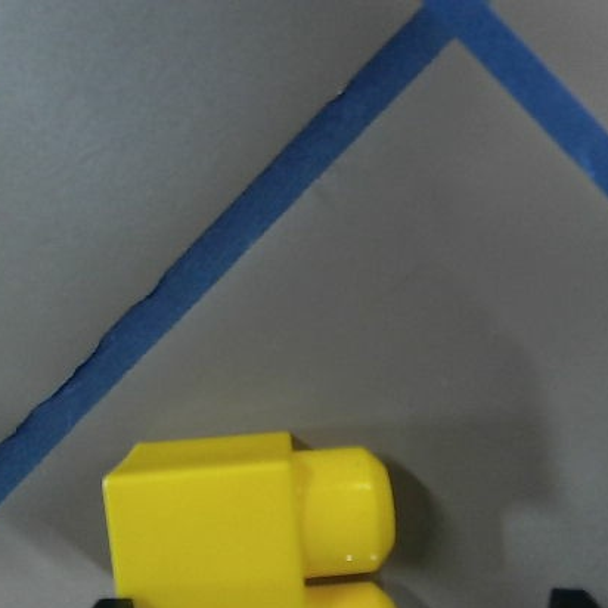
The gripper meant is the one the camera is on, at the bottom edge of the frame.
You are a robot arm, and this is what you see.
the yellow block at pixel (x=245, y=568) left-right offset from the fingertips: 2 cm left
